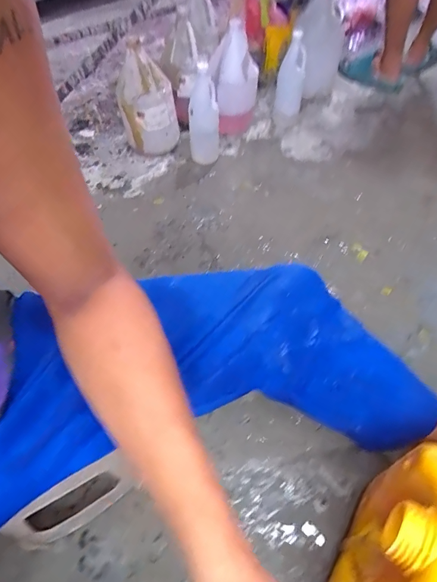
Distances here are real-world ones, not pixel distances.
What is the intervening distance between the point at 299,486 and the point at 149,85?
0.994 m

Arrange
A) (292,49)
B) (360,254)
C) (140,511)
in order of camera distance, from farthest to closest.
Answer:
(292,49) > (360,254) > (140,511)

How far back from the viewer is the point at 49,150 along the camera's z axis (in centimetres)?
23.3

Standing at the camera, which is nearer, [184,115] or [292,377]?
[292,377]

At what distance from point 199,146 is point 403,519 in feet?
3.249

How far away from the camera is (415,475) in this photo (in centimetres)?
42.8

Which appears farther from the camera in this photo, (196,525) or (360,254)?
(360,254)

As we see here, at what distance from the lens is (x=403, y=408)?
51.4 centimetres

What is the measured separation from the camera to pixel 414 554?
0.366 m

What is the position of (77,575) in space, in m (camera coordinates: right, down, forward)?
(-0.203, 0.410, 0.553)

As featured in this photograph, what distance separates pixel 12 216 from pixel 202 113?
938 millimetres

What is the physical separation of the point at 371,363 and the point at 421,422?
115mm

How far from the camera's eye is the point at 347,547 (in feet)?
1.692

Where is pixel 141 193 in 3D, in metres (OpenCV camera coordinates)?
(-0.216, -0.273, 1.074)

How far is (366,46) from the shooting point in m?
1.585

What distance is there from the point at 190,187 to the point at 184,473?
0.918 meters

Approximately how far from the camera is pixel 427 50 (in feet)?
4.839

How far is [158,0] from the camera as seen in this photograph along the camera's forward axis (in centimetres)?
99.0

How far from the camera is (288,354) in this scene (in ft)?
1.490

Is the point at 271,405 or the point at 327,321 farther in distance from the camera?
the point at 271,405

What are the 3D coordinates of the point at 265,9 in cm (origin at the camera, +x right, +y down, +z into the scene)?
(19.7, -118.8, 161.6)

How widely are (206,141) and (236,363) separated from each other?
841 millimetres

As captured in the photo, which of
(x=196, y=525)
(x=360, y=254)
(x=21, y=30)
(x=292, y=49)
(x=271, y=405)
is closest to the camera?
(x=21, y=30)
